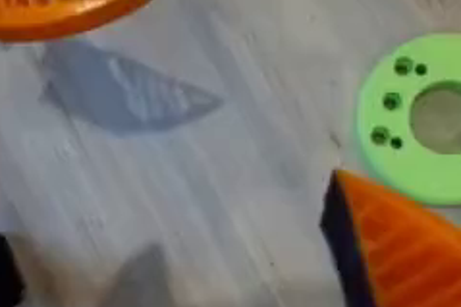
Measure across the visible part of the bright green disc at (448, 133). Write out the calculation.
Physical size ≈ 8.8 cm
Edge pixels: (448, 33), (448, 203)
Size in pixels = 203 - 33 = 170 px
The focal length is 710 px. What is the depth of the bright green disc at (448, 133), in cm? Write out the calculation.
Depth = focal length · physical size / size in pixels = 710 · 8.8 / 170 = 36.8 cm
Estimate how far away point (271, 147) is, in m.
0.397
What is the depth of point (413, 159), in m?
0.363
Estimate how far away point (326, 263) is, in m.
0.387
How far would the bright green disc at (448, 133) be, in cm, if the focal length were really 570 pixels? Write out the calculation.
Depth = focal length · physical size / size in pixels = 570 · 8.8 / 170 = 29.5 cm
